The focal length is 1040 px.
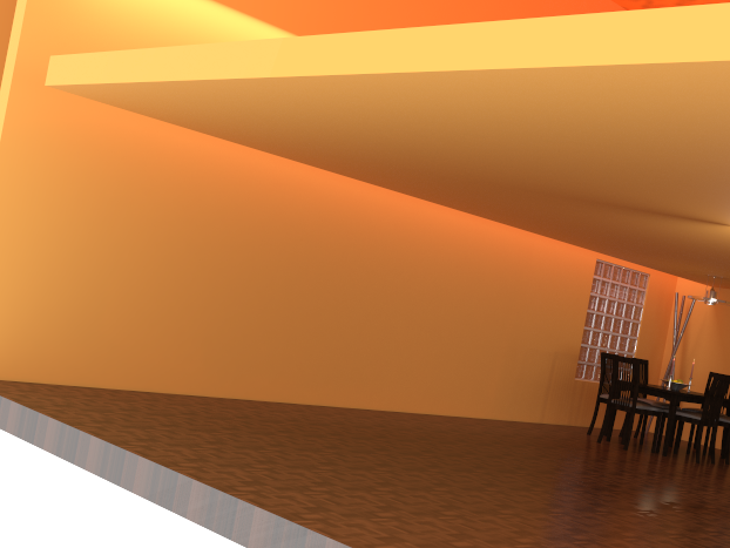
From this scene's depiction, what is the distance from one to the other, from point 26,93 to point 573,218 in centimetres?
376

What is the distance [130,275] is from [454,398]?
3528 millimetres

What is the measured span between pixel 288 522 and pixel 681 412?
6173 millimetres

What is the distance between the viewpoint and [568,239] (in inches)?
358

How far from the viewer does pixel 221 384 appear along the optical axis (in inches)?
291

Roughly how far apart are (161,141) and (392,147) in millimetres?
1900

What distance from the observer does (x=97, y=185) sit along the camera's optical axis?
6560 millimetres

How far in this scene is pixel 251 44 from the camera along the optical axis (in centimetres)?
451

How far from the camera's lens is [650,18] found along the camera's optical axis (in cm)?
312

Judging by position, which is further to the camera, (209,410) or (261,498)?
(209,410)

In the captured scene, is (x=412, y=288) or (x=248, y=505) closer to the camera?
(x=248, y=505)

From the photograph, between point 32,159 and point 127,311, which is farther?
point 127,311

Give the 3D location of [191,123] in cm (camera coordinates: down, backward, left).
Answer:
(-89, -622, 103)

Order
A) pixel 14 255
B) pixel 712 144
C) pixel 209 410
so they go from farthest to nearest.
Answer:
pixel 209 410, pixel 14 255, pixel 712 144

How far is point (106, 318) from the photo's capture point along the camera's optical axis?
6.70 m

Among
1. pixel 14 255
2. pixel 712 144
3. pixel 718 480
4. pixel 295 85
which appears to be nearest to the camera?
pixel 712 144

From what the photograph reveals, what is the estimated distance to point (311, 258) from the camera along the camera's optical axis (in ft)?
25.8

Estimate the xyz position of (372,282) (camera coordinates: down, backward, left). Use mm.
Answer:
(67, -8344, -62)

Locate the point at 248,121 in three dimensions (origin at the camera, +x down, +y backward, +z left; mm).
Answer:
(-834, -5716, 638)

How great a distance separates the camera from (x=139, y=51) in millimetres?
5152

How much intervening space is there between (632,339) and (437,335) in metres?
3.19

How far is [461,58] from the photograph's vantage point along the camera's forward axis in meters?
3.63

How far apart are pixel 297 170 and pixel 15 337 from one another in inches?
94.9
